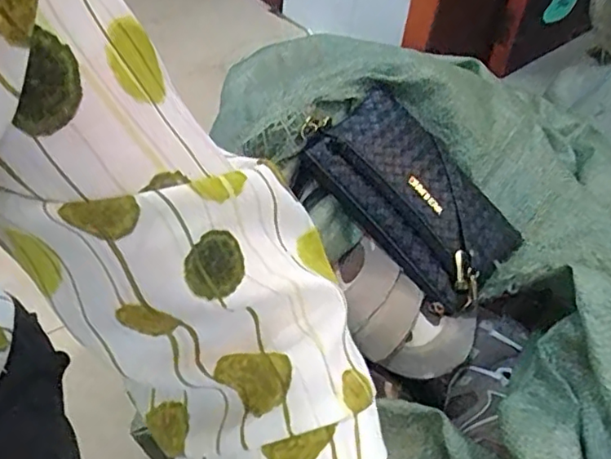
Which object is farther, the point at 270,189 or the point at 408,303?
the point at 408,303

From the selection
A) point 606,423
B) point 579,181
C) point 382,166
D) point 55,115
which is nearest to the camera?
point 55,115

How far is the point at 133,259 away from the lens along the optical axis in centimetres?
21.5

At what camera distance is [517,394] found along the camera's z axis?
487 millimetres

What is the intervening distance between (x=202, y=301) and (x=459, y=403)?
441 mm

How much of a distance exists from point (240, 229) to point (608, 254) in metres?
0.461

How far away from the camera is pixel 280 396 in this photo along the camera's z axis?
0.729 feet

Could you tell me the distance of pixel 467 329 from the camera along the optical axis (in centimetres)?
58.2

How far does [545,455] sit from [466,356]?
0.517 ft

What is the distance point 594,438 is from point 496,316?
185 mm

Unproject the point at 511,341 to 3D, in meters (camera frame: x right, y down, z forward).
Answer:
(0.209, 0.114, 0.610)

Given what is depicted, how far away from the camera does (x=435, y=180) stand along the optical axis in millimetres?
571

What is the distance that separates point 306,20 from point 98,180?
1.576 metres

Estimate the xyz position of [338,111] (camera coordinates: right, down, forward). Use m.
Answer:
(0.032, -0.115, 0.586)

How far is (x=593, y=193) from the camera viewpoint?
2.067 ft

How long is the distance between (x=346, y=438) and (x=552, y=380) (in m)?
0.326

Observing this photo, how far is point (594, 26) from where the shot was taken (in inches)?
33.03

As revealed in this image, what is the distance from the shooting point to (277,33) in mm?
1695

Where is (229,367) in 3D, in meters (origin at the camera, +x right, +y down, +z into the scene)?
(-0.029, 0.052, 0.230)

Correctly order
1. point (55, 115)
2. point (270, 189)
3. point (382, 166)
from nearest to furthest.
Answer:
point (55, 115) → point (270, 189) → point (382, 166)

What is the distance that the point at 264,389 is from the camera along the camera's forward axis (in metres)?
0.227

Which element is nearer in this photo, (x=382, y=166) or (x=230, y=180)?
(x=230, y=180)

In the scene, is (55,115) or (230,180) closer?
(55,115)
